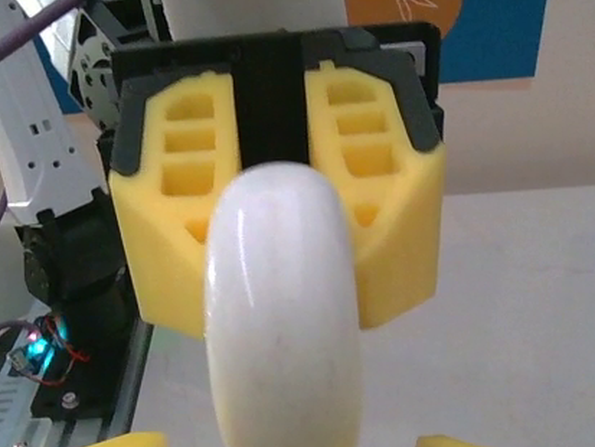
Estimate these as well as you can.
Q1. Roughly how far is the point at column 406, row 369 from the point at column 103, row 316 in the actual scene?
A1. 10.6 inches

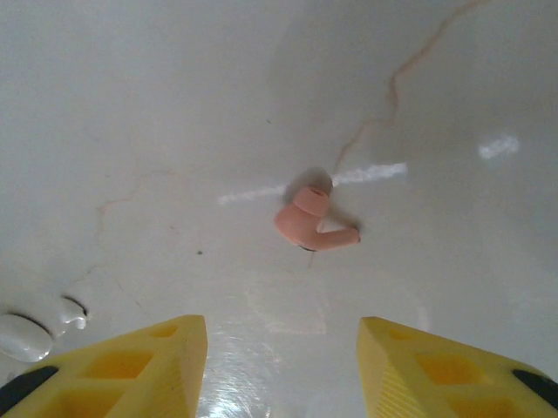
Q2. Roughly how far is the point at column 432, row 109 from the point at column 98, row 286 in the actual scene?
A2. 8.2 inches

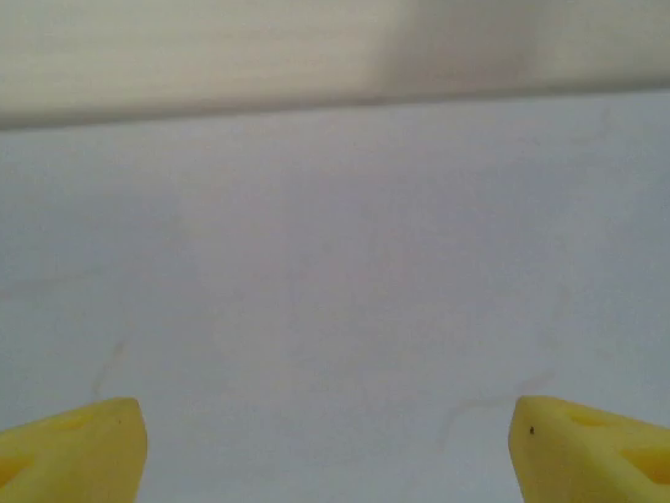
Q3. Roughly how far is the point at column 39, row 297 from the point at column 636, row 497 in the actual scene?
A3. 13.8 inches

